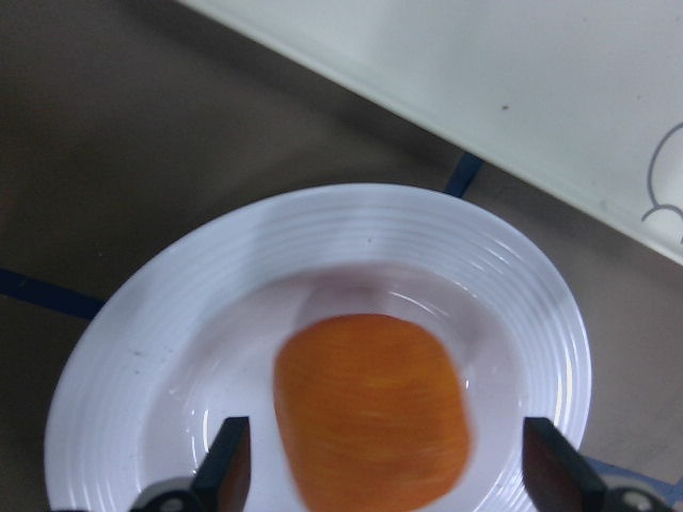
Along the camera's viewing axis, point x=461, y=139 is 8 inches out.
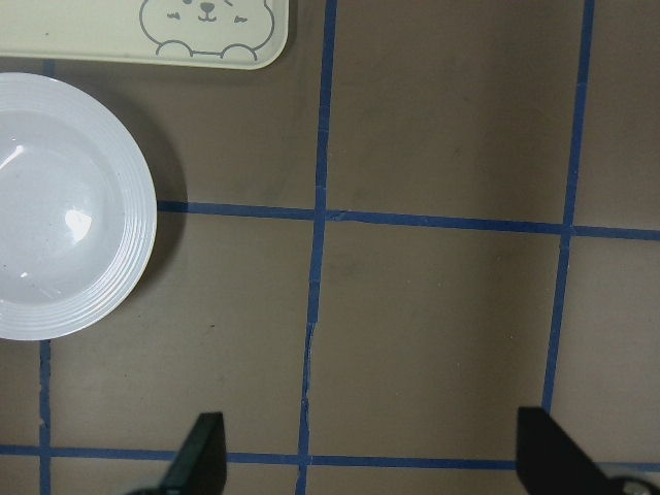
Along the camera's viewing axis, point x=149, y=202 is 16 inches out.
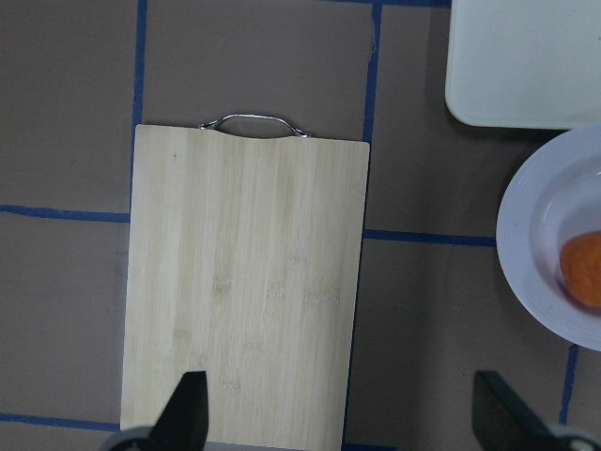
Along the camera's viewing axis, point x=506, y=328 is 18 inches out.
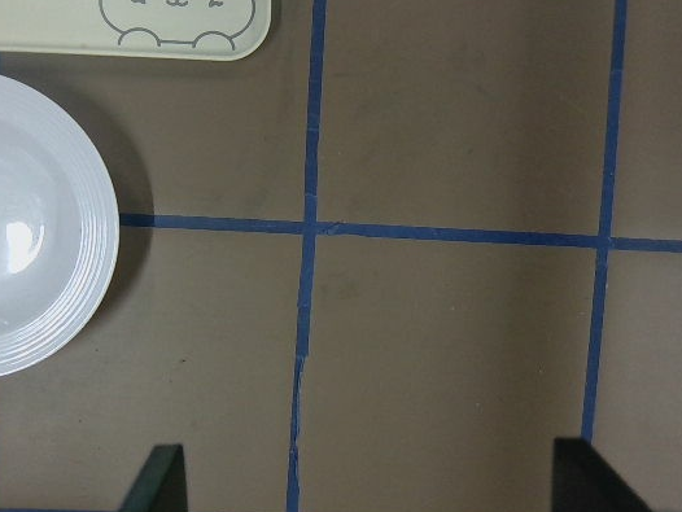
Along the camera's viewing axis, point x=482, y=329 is 19 inches out.
